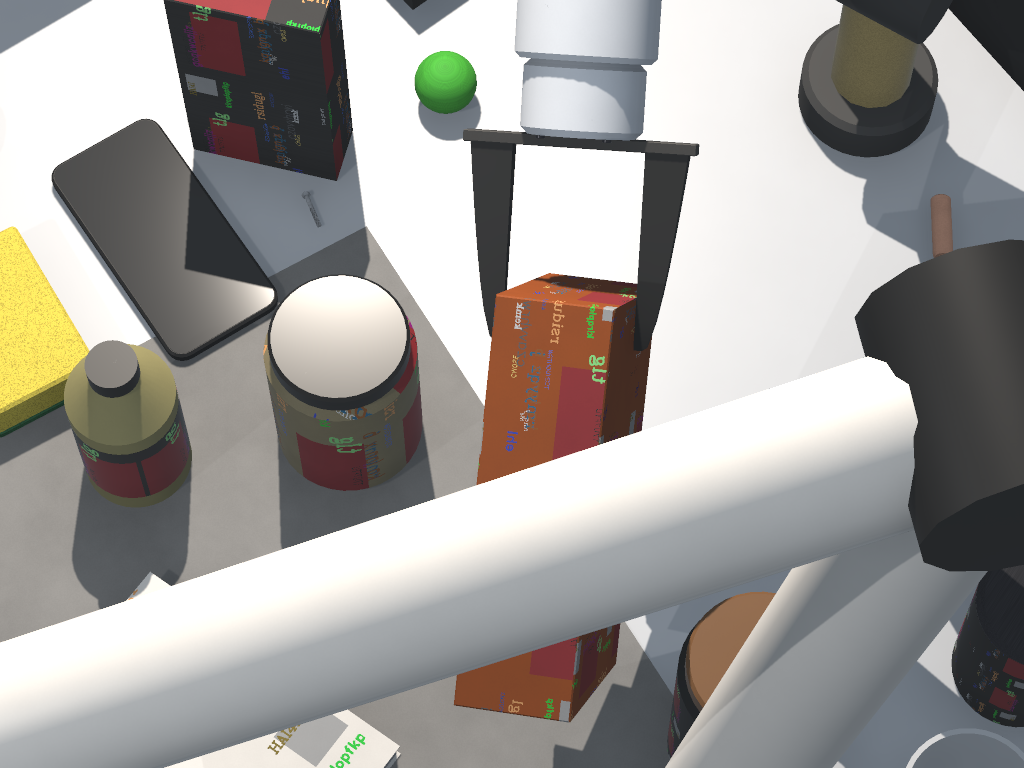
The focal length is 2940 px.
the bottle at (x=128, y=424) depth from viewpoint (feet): 5
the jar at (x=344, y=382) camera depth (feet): 5
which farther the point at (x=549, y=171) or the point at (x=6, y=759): point at (x=549, y=171)
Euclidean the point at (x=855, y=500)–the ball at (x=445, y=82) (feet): 3
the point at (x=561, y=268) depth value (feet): 6
